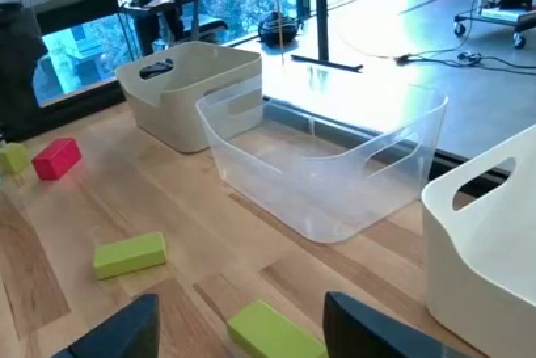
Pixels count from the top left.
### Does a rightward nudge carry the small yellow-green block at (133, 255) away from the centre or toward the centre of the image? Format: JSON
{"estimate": "toward the centre"}

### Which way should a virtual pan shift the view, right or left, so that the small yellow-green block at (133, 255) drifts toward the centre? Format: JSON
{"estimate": "left"}

